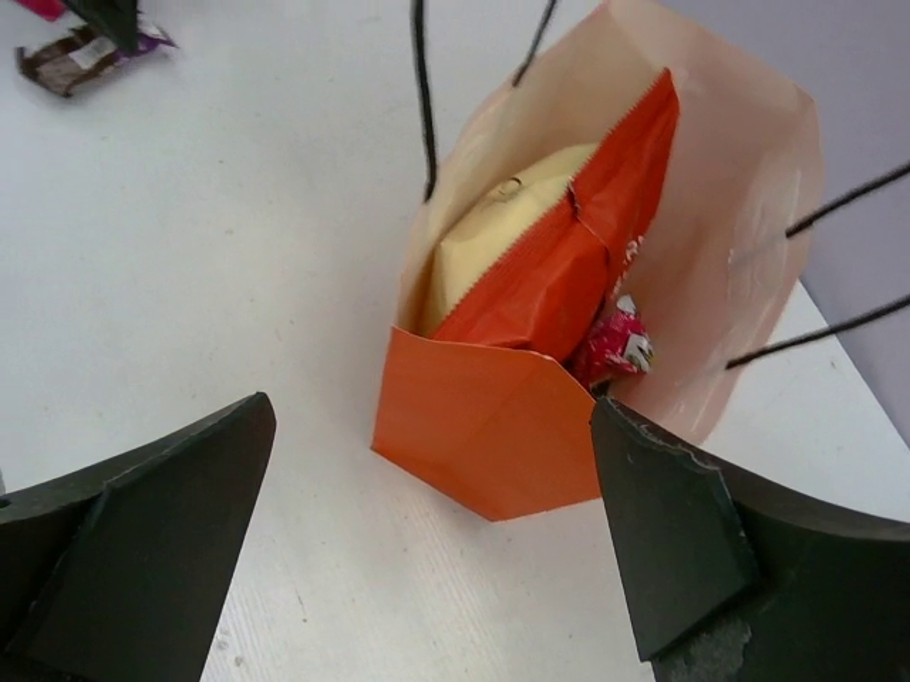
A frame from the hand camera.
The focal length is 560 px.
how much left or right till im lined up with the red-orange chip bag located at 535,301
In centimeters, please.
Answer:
Roughly 3.9 cm to the right.
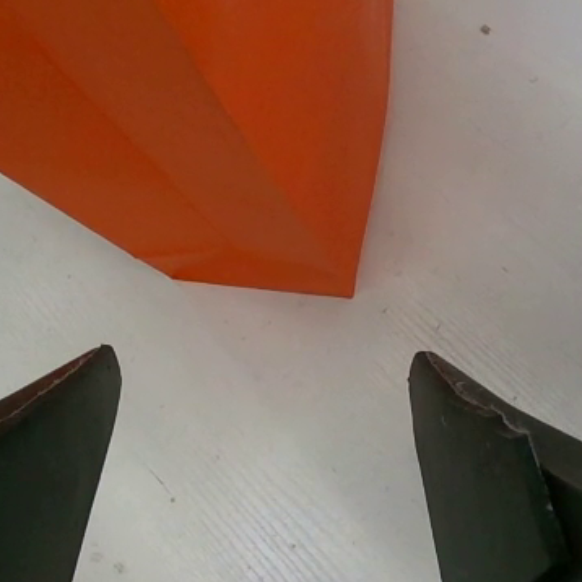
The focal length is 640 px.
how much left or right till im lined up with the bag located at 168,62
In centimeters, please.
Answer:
Roughly 2.3 cm to the left.
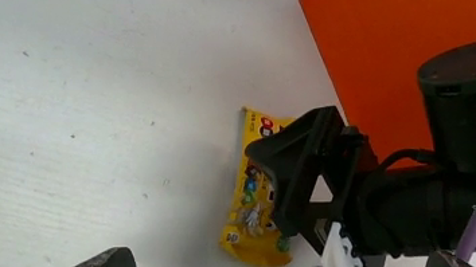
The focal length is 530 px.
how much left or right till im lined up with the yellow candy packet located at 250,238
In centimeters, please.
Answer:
Roughly 3.1 cm to the left.
